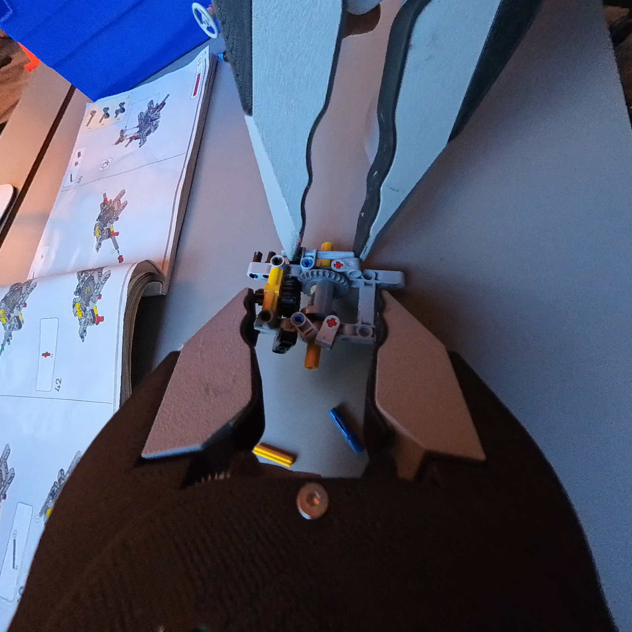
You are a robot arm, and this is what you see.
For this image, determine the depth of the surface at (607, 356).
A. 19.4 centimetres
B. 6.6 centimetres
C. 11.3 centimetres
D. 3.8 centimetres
C.
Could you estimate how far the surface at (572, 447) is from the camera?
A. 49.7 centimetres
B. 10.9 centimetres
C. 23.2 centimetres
B.
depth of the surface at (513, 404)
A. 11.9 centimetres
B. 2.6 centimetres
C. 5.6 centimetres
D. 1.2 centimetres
A.
